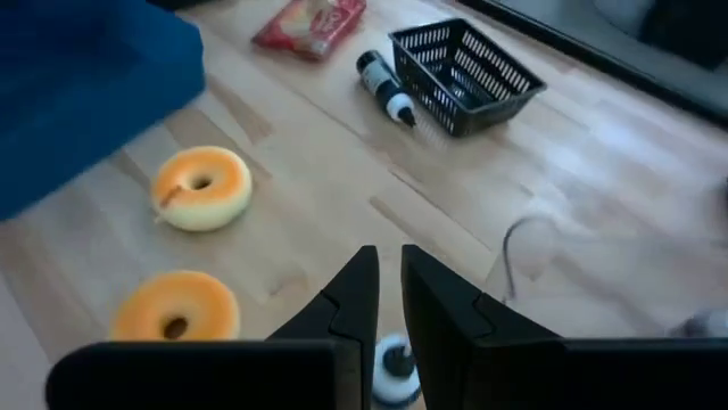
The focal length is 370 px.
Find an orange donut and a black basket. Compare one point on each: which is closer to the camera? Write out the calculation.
Orange donut: at (180, 308), depth ≈ 25.1 cm
Black basket: at (469, 81), depth ≈ 46.9 cm
Depths: 25.1 < 46.9
Closer: orange donut
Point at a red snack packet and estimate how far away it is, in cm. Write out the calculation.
Pixel: (312, 23)
Edges: (261, 30), (352, 30)
Apparent span = 352 - 261 = 91 px
Physical span ≈ 12.1 cm
Depth = focal length × physical span / apparent span = 370 × 12.1 / 91 = 49.2 cm
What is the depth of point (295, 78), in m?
0.45
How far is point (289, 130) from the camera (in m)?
0.40
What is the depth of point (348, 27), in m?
0.51
